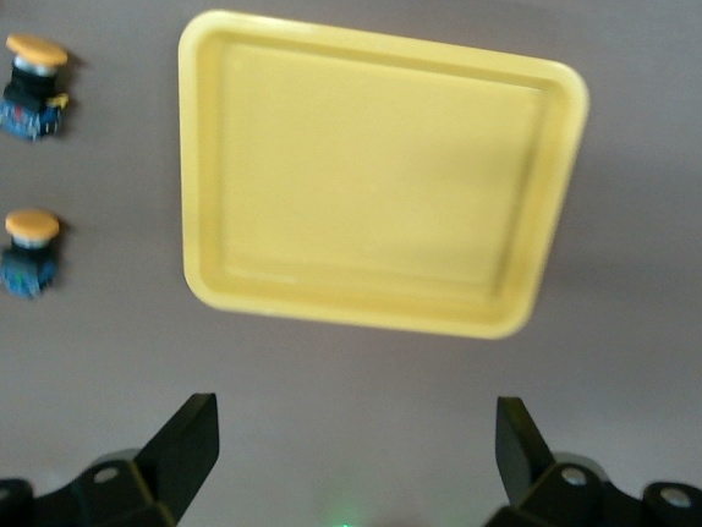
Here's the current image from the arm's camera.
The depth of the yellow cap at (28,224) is 428 millimetres.
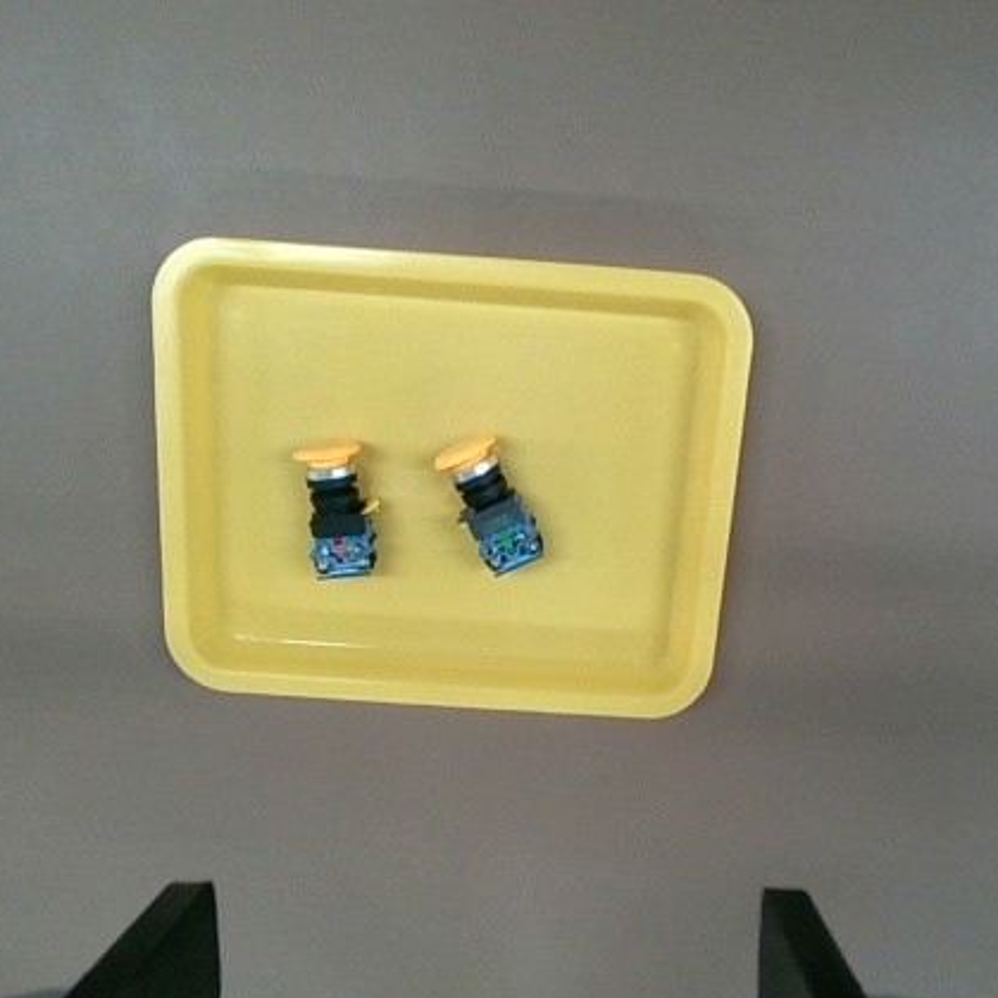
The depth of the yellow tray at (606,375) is 548 millimetres.
